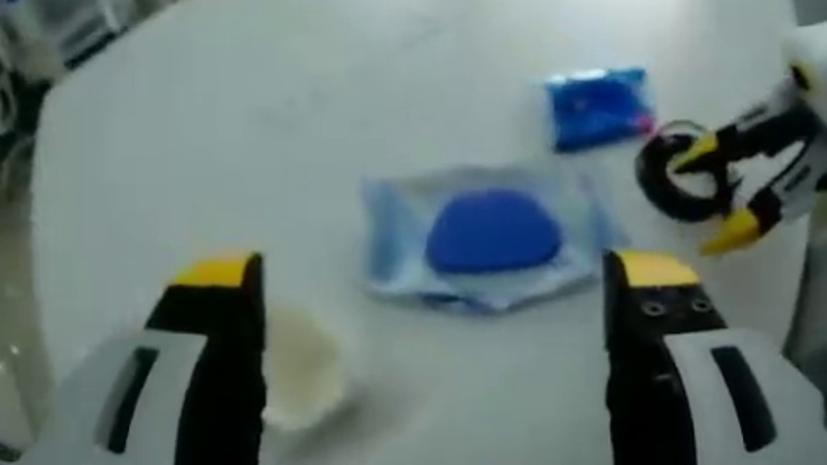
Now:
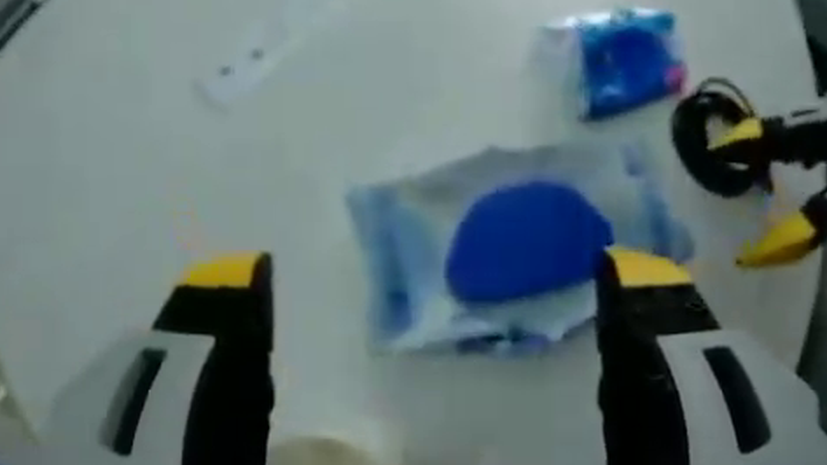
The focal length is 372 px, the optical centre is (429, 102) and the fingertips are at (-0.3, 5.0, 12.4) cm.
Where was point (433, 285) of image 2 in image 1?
[414, 255]
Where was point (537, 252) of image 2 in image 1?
[495, 239]
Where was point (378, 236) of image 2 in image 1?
[379, 216]
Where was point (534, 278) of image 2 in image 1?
[494, 258]
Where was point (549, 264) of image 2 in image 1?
[508, 249]
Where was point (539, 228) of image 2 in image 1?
[499, 222]
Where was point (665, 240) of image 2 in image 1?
[605, 240]
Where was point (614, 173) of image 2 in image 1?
[568, 189]
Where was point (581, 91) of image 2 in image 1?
[550, 128]
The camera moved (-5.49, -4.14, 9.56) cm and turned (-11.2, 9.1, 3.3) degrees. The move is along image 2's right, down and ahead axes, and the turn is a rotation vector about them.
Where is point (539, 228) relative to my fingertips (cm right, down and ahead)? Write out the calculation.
In image 1: (499, 222)
Lens distortion: small
Without the rotation = (499, 222) rotated by (11.2, -9.1, -3.3) degrees = (442, 142)
Disparity in x = 442 - 539 = -97 px
Pixels from centre = 442 - 429 = 13 px
Depth = (focal length × move right - pixels from centre × move ahead) / disparity = (372 × (-5.49) - 13 × 9.56) / (-97) = (-2042.28 - 124.28) / (-97) = -2166.56 / (-97) = 22.3 cm
Right of the camera ≈ 7.1 cm
Down from the camera ≈ 8.1 cm
From the fingertips = (right, down, depth) - fingertips = (7.1, 8.1, 22.3) - (-0.3, 5.0, 12.4) = (7.4, 3.1, 9.9) cm
Is that point where the fingertips would close? no
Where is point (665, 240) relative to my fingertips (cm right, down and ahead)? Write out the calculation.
In image 1: (605, 240)
Lens distortion: too large to triangulate
Depth ≈ 20.2 cm
Right of the camera ≈ 16.0 cm
Down from the camera ≈ 9.3 cm
From the fingertips = (right, down, depth) - fingertips = (16.0, 9.3, 20.2) - (-0.3, 5.0, 12.4) = (16.3, 4.3, 7.8) cm
Is that point where the fingertips would close? no
